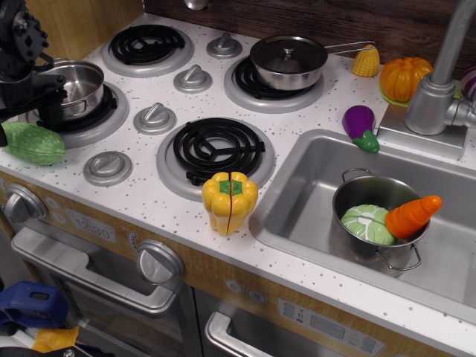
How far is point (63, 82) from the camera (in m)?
0.457
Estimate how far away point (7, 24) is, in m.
0.333
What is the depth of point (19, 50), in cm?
36.0
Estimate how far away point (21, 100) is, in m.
0.430
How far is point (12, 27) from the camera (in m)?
0.338
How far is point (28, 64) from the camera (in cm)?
38.5
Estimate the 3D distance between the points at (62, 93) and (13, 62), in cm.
9.6
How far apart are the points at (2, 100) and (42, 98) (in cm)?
5.1
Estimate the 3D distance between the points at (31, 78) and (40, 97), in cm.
2.1
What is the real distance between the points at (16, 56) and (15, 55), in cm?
0.3
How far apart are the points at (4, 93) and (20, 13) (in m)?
0.092
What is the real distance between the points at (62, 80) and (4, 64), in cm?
8.1
